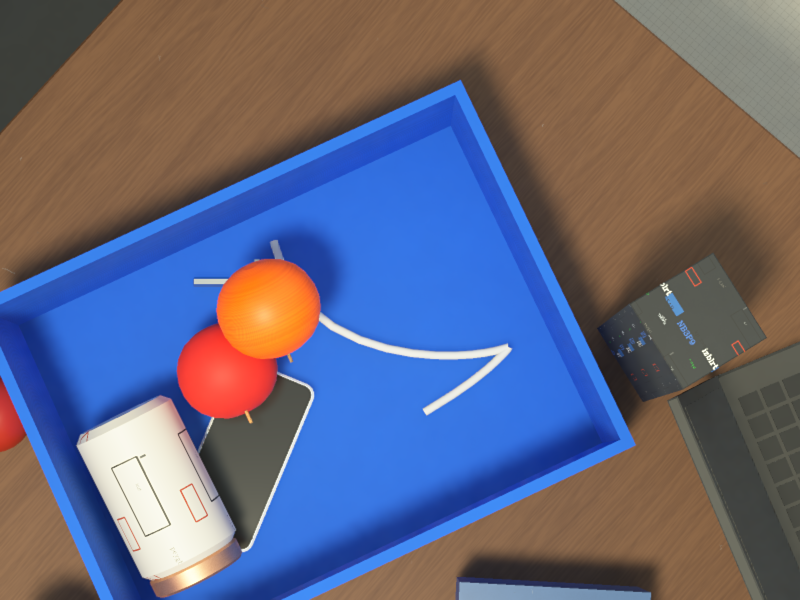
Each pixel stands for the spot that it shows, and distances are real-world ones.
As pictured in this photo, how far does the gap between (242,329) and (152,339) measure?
15.4cm

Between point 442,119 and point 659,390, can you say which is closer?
point 659,390

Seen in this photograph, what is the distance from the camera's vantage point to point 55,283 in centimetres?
132.1

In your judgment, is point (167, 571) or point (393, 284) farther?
point (393, 284)

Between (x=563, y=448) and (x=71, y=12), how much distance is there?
1.884 feet

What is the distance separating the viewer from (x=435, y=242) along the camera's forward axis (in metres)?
1.425

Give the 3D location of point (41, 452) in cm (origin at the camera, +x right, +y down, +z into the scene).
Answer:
(-26.2, 11.1, 129.2)

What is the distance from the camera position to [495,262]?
142.4 cm

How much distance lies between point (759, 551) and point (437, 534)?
23.1cm

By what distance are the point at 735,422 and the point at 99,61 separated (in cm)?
58.9

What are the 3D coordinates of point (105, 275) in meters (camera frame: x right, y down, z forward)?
(-0.230, -0.019, 1.381)

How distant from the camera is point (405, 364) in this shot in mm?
1416

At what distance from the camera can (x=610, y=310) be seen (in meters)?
1.423

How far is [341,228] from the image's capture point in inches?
56.16

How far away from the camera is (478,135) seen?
131.6 cm

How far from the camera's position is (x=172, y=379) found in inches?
55.67

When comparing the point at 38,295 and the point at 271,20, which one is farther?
the point at 271,20
